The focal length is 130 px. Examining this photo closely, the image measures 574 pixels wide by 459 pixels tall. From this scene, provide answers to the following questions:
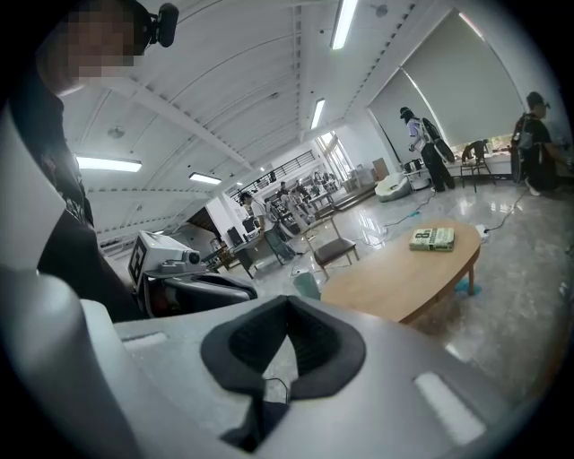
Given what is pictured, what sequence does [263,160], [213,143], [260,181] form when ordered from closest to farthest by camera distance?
[213,143] → [263,160] → [260,181]

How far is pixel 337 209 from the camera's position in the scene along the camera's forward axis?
4.407 metres

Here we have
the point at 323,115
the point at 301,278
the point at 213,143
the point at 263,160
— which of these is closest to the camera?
the point at 301,278

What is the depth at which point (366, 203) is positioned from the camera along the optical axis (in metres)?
3.572

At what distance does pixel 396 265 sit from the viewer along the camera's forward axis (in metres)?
0.609

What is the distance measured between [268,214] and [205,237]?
4334mm

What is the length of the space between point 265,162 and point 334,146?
2808mm

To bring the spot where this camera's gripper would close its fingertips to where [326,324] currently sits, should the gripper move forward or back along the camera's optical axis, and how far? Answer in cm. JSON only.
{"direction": "back", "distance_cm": 4.1}

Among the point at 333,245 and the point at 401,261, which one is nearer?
the point at 401,261

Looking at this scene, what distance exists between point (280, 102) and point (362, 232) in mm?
3014

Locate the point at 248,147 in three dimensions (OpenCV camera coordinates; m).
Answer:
(-1.046, -2.189, 3.294)

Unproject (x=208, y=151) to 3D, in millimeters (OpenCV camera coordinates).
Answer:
(-1731, -1691, 2495)

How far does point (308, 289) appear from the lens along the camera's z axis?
127.7 cm

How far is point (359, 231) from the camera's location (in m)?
2.325

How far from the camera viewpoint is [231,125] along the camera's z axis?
2150 millimetres

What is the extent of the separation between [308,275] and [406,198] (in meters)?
2.791

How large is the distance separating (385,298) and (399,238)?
0.523 metres

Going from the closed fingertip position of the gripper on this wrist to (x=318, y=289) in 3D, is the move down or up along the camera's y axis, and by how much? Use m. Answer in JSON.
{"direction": "down", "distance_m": 0.663}

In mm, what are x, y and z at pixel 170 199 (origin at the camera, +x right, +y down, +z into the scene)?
(-3425, -839, 3218)

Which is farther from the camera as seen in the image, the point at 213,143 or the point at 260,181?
the point at 260,181

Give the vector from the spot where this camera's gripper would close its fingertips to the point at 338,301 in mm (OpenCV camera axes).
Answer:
(276, 335, 530)

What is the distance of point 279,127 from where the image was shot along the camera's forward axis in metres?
3.087

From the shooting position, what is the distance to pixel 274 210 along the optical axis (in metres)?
2.588

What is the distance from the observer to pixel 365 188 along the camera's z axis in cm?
427.7

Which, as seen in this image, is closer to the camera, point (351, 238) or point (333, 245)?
point (333, 245)

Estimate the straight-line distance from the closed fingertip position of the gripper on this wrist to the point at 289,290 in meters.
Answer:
1.837

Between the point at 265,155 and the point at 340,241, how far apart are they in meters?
4.094
